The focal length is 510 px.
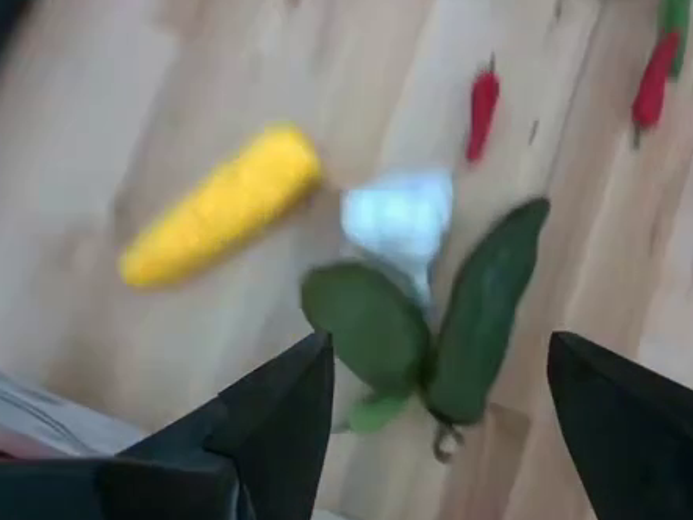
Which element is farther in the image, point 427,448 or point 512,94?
point 512,94

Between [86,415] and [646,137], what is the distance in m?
0.346

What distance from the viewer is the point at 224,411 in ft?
0.237

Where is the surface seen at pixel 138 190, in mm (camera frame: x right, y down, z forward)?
(-117, -39, 301)

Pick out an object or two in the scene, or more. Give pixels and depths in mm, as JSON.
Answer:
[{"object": "yellow squash", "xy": [221, 207], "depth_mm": 261}, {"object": "white garlic", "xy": [399, 220], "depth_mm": 236}]

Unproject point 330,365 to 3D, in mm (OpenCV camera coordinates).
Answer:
(-3, 21, 101)

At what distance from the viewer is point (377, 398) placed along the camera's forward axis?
264 mm

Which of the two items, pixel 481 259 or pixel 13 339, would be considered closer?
pixel 481 259

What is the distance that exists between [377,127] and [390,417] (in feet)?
0.532

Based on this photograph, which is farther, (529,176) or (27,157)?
(27,157)

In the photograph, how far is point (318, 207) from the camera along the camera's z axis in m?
0.291

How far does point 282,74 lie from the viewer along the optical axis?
0.993ft

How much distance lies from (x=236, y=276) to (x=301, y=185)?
6.5 cm

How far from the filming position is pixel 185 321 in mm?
289

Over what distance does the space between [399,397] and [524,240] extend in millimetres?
104

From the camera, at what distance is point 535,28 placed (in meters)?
0.294

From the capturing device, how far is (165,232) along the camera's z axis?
0.873 feet

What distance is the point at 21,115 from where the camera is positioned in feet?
1.023
